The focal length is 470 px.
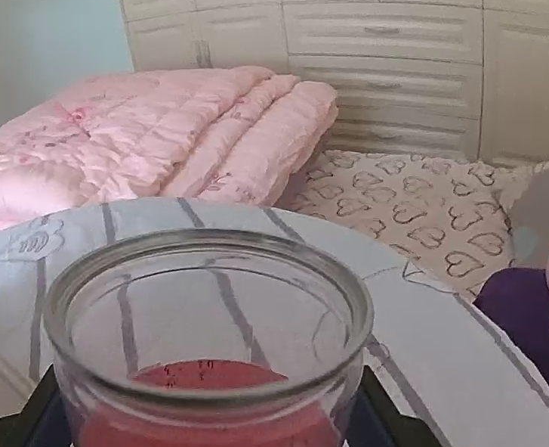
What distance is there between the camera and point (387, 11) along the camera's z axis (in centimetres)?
160.7

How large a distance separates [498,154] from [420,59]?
1.580 ft

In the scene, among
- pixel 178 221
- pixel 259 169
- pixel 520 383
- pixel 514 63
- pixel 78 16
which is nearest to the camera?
pixel 520 383

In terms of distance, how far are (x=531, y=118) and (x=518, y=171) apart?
0.479 metres

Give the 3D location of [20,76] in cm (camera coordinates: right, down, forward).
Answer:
(-147.5, -90.4, 237.7)

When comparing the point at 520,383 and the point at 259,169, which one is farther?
the point at 259,169

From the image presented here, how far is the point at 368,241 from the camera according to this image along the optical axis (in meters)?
0.329

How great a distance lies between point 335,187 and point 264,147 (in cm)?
30.0

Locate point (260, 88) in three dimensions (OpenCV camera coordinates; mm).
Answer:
(-37, -413, 1386)

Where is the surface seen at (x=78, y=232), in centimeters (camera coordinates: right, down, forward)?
(-16.5, 0.6, 36.9)

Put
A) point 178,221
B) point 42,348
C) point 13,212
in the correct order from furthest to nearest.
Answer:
point 13,212, point 178,221, point 42,348

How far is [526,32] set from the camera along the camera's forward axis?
143.2cm

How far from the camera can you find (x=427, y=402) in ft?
0.676

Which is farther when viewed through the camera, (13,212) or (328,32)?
(328,32)

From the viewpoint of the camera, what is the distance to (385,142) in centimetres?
186.9

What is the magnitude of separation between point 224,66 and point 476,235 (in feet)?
4.448

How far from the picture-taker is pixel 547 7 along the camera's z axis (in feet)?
4.424

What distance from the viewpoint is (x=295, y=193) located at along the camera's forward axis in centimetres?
128.4

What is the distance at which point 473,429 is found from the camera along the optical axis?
7.43 inches

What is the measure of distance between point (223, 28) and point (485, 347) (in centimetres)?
189.9

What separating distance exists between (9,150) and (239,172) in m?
0.617

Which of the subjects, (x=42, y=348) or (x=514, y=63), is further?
(x=514, y=63)

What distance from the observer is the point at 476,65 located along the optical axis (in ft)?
5.172
